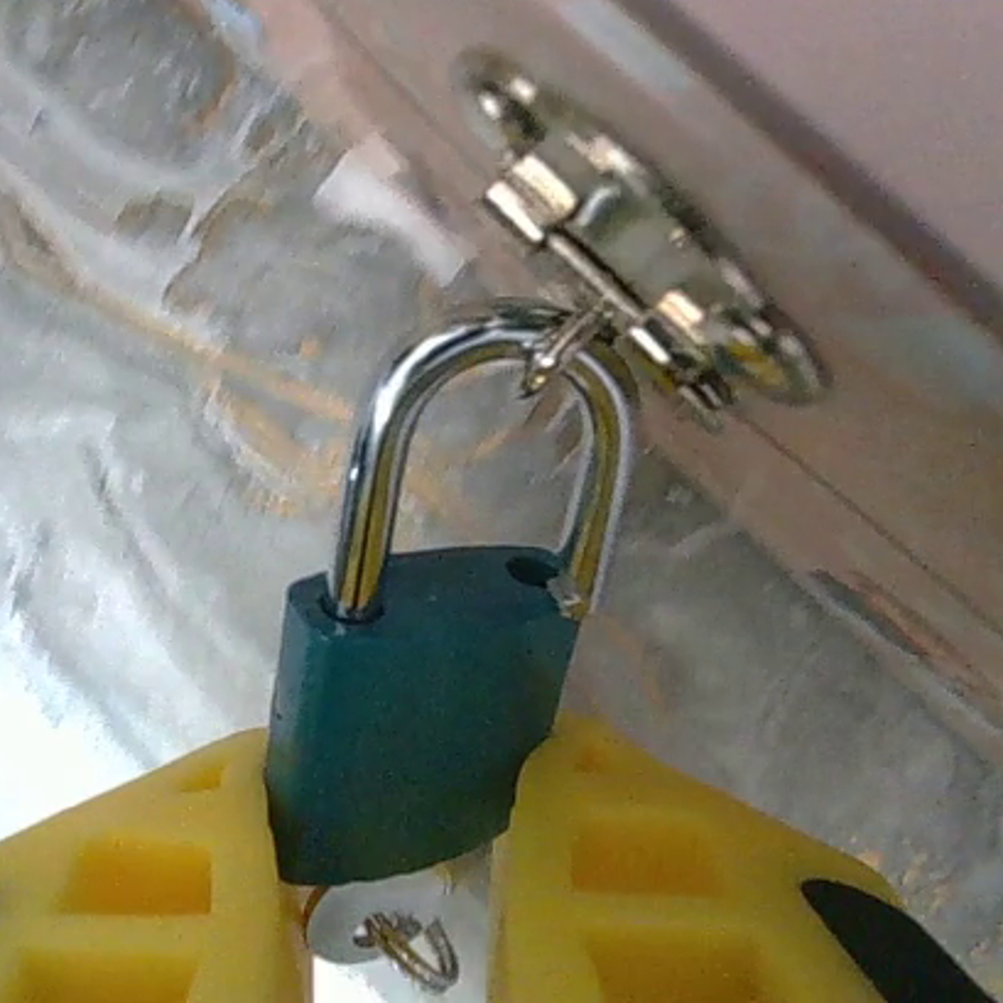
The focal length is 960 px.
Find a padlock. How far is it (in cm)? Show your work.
Location: (423, 660)
Edges: (344, 880), (539, 304)
Size in pixels = sqrt((539 - 344)**2 + (880 - 304)**2) = 608 px
Actual size ~ 5.1 cm
Depth = focal length * actual size / size in pixels = 960 * 5.1 / 608 = 8.1 cm
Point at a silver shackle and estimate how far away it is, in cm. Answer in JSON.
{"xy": [511, 329], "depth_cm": 7.3}
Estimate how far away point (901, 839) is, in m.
0.11
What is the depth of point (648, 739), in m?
0.12
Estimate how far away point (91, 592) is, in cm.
12.6
